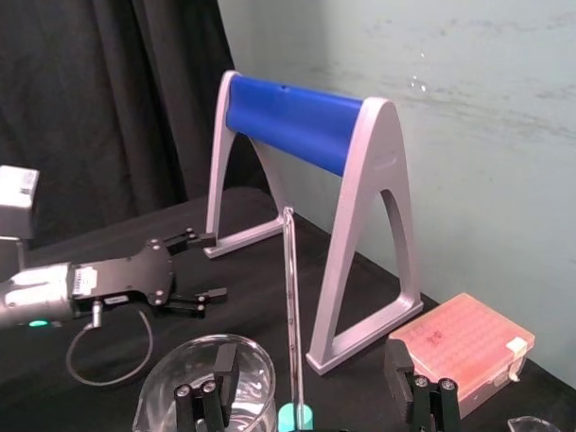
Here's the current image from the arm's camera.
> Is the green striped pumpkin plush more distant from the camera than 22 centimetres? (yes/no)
This image doesn't seem to have a green striped pumpkin plush in it.
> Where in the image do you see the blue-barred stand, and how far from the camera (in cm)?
column 296, row 123, 39.7 centimetres
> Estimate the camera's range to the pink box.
About 35.3 centimetres
